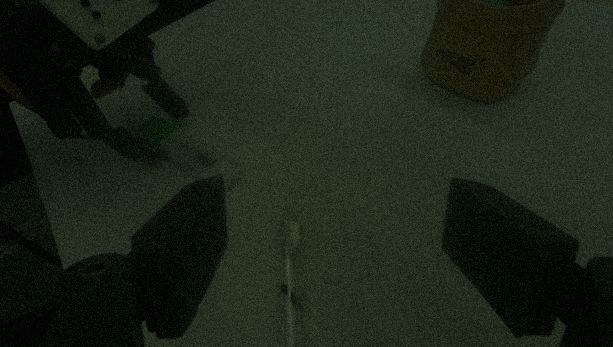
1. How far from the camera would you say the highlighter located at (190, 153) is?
about 0.270 m
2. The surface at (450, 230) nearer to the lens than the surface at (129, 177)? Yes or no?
yes
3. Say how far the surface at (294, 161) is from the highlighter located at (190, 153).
about 0.093 m
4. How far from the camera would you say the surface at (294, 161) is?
about 0.249 m
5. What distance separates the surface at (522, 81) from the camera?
about 0.258 m
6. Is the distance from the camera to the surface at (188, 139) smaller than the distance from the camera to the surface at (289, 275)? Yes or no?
no
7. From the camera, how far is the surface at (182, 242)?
about 0.068 m
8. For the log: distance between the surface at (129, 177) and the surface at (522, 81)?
about 0.341 m
